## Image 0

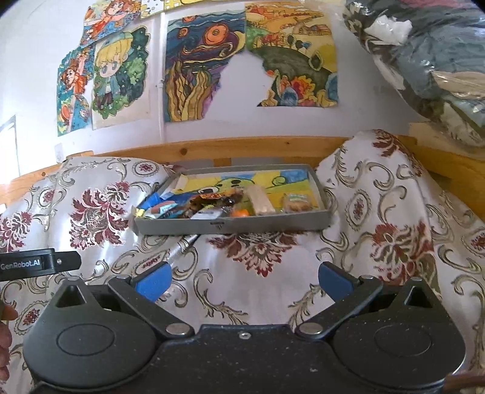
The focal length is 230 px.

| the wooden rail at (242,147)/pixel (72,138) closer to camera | the wooden rail at (242,147) |
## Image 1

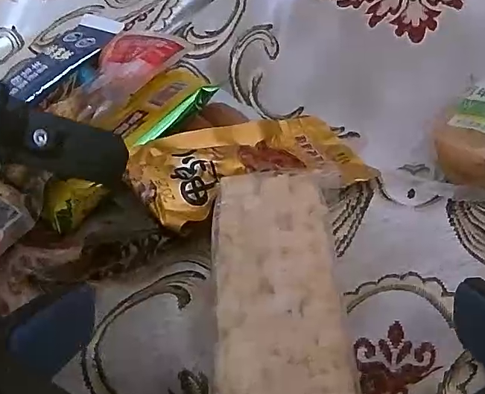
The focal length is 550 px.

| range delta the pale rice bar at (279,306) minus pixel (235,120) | -129 mm |
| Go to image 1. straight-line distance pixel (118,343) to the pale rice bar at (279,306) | 58 mm |
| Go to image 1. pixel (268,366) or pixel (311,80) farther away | pixel (311,80) |
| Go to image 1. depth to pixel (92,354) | 168 mm |
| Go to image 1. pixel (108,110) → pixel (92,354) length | 119 mm |
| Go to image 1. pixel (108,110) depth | 246 mm |
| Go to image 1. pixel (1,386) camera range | 69 mm |
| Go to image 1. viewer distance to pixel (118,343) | 170 mm |
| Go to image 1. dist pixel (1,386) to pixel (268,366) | 74 mm |
